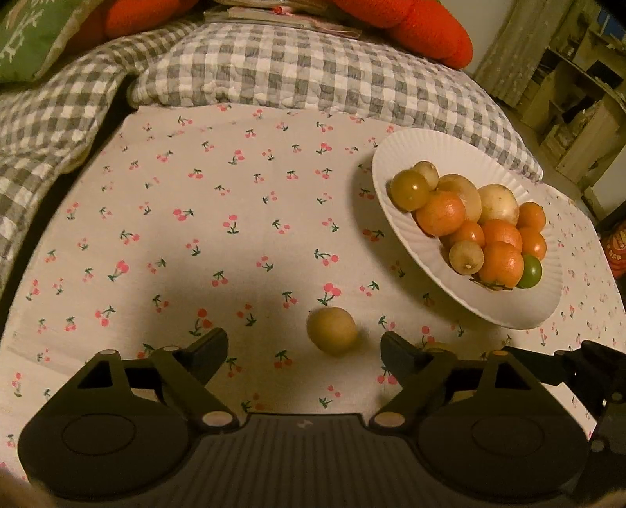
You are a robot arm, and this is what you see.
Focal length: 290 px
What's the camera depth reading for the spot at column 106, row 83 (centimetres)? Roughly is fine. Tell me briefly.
The spot at column 106, row 83 sits about 21 cm away.
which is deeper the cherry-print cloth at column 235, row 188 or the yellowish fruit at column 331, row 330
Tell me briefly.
The cherry-print cloth, I'd say.
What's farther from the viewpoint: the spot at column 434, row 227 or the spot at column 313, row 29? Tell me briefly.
The spot at column 313, row 29, it's more distant.
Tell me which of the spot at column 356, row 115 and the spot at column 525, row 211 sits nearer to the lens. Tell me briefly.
Looks like the spot at column 525, row 211.
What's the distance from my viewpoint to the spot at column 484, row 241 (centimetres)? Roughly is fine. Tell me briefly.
Roughly 20 cm from the viewpoint.
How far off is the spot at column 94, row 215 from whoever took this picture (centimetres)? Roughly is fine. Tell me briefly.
About 20 cm from the camera.
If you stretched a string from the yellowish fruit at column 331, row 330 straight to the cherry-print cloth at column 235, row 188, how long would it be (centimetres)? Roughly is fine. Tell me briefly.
Approximately 14 cm.
